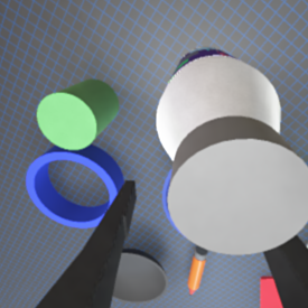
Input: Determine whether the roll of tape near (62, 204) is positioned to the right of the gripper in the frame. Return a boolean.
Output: False
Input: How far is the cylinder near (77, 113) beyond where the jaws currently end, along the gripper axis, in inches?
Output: 0.8 in.
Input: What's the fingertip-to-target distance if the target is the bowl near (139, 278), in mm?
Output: 215 mm.
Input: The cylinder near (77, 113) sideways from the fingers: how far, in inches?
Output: Left: 3.0 in.
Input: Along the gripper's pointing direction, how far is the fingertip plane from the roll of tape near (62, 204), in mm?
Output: 70 mm.
